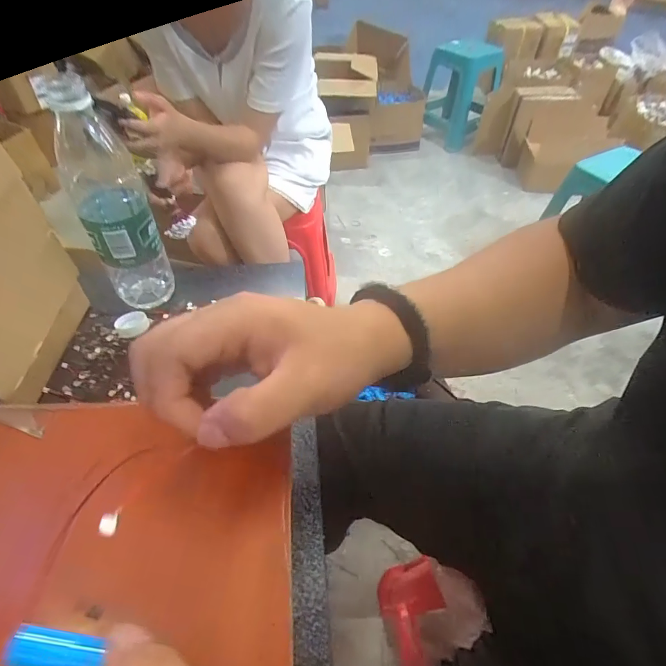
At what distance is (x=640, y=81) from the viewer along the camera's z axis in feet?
6.576

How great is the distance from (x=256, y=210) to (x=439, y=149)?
155.7 cm

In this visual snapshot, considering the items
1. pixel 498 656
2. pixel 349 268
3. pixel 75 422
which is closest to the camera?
pixel 75 422

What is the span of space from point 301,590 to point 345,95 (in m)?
1.773

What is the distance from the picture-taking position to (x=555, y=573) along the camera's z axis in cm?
36.8

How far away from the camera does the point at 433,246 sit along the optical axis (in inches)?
65.26

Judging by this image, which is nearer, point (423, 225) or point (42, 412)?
point (42, 412)

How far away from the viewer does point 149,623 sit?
0.188m

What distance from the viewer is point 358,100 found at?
5.548 feet

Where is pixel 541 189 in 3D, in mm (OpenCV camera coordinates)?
(1100, -757, 2079)

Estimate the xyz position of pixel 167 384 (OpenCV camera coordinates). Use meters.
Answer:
(-0.070, 0.022, 0.167)

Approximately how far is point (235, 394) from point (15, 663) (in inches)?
4.76

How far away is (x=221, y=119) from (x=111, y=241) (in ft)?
1.988

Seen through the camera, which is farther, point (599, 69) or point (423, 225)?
point (599, 69)

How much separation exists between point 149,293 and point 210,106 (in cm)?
58.1

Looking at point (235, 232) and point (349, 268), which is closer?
point (235, 232)

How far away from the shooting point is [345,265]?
1564 millimetres

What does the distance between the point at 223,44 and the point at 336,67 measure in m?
1.193

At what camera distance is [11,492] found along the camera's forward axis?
211 mm

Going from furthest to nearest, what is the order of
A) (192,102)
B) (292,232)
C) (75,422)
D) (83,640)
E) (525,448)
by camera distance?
(292,232) → (192,102) → (525,448) → (75,422) → (83,640)

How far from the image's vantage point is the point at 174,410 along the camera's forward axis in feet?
0.557

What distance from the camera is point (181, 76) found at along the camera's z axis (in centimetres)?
80.0

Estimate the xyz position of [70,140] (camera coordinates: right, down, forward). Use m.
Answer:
(-0.227, -0.167, 0.342)
